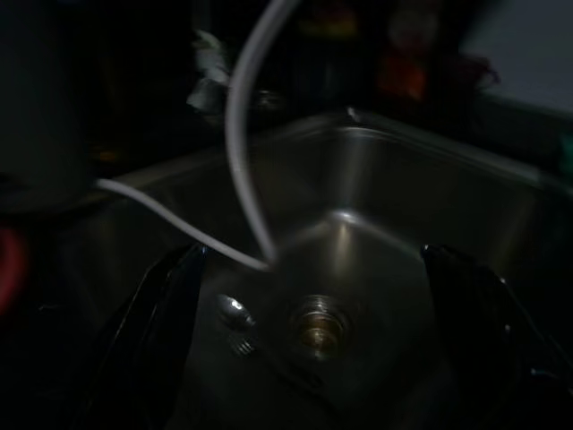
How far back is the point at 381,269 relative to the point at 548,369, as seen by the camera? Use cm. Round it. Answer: around 58 cm
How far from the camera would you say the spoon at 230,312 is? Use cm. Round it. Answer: around 54 cm
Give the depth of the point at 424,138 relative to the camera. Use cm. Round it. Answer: around 60 cm
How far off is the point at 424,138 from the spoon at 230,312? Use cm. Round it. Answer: around 42 cm
